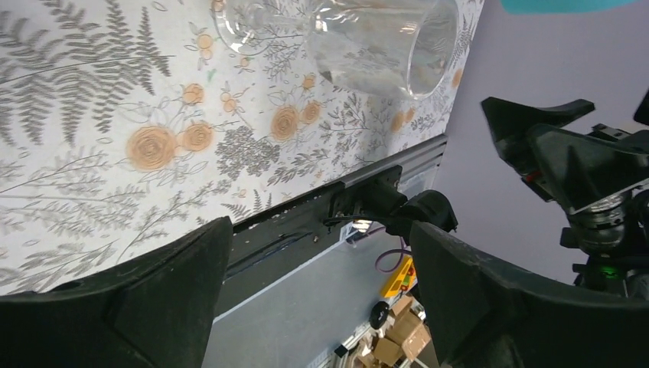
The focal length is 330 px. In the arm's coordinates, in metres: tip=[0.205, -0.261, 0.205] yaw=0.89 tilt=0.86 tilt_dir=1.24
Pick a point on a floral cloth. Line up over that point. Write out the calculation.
Floral cloth: at (167, 133)
Where the gripper would land: (140, 115)
Gap right in the image ≈ 0.018 m
Gap up in the image ≈ -0.022 m
Image right, in the arm's axes = (cos(yaw), sin(yaw)) = (cos(0.89), sin(0.89)) = (0.629, 0.777)
Image up, in the arm's axes = (-sin(yaw), cos(yaw)) = (-0.777, 0.629)
Move = gap right · image right + gap up · image up = 0.018 · (0.629, 0.777) + (-0.022) · (-0.777, 0.629) = (0.028, 0.000) m
Target = tip + move = (0.205, -0.261) + (0.028, 0.000) = (0.233, -0.261) m
Length of the move = √(0.028² + 0.000²) = 0.028 m
Lined up to begin with (within 0.02 m)? 0.028 ≥ 0.02, so no
